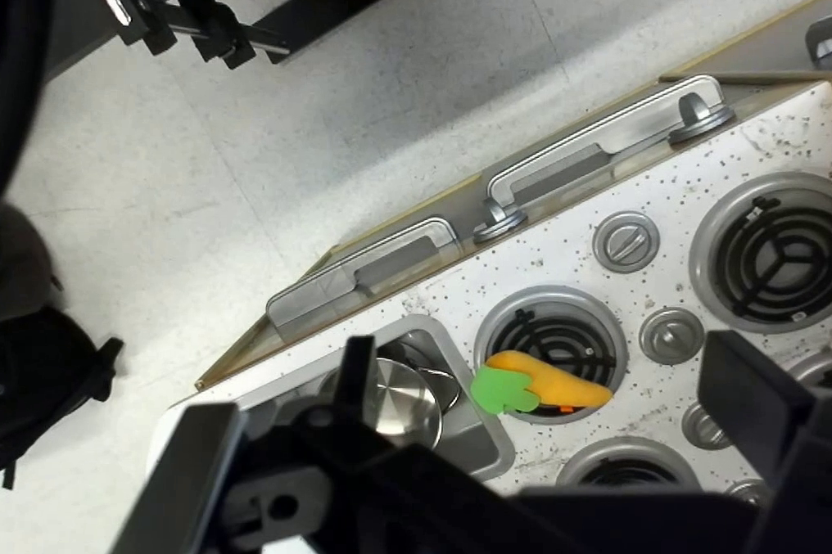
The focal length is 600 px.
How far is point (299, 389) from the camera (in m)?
0.60
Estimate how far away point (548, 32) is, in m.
0.99
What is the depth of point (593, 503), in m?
0.09
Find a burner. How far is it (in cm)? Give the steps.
Location: (782, 243)
Edge pixels: (768, 176), (794, 329)
Apparent size = √((794 - 768)² + (329 - 176)²) = 155 px
Physical size ≈ 12.8 cm
Depth = focal length × physical size / apparent size = 600 × 12.8 / 155 = 49.5 cm
